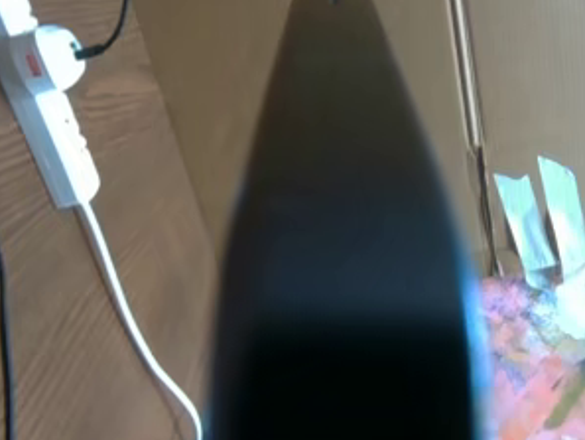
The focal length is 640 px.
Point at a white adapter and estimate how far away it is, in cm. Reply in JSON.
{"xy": [32, 50], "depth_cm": 50.1}
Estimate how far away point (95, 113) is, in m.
0.690
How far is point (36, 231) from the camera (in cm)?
53.7
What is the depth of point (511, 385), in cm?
115.7
